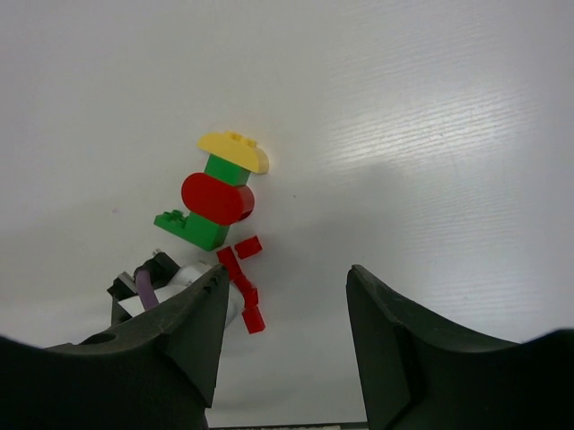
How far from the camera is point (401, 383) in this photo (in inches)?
3.01

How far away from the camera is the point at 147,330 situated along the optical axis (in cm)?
7.9

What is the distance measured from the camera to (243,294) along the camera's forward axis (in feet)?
1.153

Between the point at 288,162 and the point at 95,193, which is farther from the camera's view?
the point at 95,193

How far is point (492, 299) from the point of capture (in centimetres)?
30.8

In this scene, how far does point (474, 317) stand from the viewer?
313mm

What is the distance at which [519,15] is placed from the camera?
27.3 centimetres

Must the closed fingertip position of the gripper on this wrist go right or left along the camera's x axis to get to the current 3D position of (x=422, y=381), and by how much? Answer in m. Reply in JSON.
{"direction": "right", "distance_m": 0.026}

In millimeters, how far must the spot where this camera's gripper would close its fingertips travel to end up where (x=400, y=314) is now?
66

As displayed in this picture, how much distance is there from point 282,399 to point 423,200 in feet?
0.818

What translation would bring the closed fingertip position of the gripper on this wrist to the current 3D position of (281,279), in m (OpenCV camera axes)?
(-0.008, 0.039, 0.200)

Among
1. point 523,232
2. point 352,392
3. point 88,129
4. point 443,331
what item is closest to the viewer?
point 443,331

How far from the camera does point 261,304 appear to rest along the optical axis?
357mm

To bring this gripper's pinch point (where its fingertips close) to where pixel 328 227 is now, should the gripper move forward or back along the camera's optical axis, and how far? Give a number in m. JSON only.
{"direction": "forward", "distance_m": 0.182}

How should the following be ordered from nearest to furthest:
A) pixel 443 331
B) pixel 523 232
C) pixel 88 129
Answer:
1. pixel 443 331
2. pixel 523 232
3. pixel 88 129

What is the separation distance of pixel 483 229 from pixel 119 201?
0.359 meters

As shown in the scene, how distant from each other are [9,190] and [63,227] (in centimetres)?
8.2

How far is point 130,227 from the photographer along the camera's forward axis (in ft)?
1.241

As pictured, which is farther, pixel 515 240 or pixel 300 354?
pixel 300 354

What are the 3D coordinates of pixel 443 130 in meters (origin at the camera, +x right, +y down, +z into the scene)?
(0.129, -0.074, 0.297)

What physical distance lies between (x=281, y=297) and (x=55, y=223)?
275 millimetres

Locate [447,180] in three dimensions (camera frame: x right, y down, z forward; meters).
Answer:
(0.135, -0.032, 0.302)

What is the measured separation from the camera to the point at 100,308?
0.403m

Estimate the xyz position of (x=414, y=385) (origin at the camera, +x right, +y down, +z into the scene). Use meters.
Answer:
(0.024, 0.033, 0.069)

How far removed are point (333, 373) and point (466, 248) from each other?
176mm

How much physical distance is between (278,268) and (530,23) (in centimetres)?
29.3

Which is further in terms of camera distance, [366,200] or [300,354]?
[300,354]
